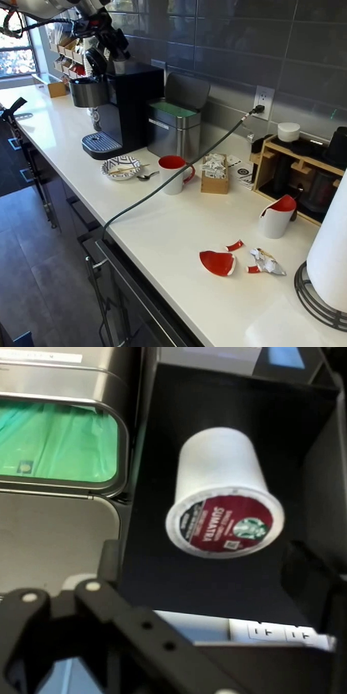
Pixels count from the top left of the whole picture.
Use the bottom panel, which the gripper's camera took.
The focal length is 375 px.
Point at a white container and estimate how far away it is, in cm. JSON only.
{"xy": [224, 489], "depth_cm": 14.6}
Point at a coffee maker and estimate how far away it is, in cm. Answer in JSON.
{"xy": [232, 585], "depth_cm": 27.9}
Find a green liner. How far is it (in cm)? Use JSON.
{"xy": [47, 445], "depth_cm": 42.1}
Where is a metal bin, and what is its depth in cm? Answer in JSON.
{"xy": [32, 383], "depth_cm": 31.2}
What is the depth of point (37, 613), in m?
0.104
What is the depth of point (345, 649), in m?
0.084
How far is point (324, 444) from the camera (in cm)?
16.9
